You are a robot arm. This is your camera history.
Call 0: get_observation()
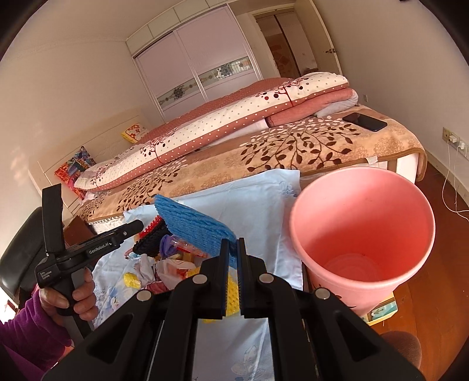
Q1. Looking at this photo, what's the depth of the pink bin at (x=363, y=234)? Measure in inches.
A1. 12.3

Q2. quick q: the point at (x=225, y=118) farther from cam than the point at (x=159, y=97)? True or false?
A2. False.

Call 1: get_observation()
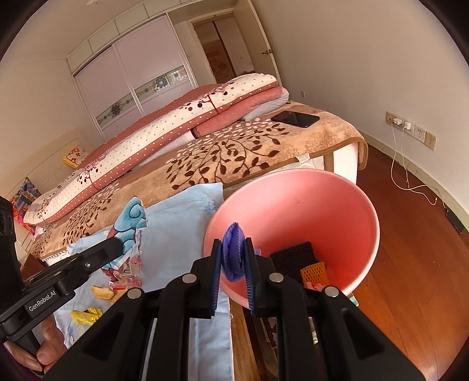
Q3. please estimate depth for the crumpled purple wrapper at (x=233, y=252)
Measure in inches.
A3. 4.3

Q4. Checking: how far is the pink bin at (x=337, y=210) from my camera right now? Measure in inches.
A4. 9.9

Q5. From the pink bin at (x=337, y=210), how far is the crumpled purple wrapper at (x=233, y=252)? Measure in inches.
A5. 8.6

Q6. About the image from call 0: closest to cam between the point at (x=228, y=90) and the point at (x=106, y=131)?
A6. point at (x=106, y=131)

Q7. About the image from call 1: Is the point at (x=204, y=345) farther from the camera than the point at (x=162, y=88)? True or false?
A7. False.

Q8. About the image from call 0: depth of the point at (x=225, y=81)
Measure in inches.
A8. 85.8

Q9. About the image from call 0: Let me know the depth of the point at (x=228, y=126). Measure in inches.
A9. 24.7

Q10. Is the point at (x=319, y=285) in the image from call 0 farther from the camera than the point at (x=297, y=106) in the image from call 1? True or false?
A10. False.

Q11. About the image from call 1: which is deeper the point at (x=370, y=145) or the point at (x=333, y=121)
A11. point at (x=370, y=145)

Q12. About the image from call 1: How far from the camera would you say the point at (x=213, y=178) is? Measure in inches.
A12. 16.8

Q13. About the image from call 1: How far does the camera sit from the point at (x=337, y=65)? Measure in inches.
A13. 38.2

